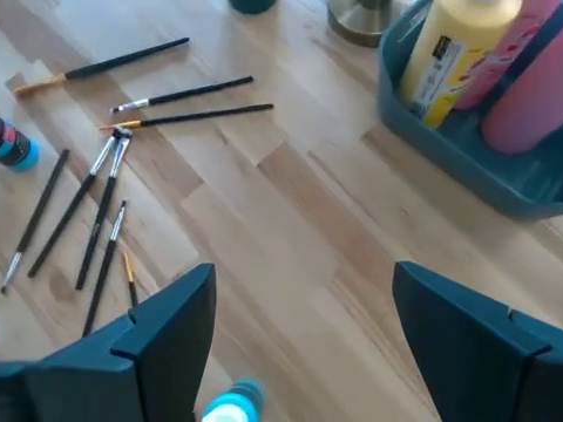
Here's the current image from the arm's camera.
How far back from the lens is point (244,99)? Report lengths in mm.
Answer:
Approx. 372 mm
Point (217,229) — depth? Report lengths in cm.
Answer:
Approx. 33.4 cm
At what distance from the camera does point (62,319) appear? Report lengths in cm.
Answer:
Approx. 31.4 cm
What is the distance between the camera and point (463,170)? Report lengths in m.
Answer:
Approx. 0.315 m
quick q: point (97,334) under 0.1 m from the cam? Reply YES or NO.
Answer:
YES
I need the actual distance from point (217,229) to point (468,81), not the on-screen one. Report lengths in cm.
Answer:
Approx. 23.0 cm
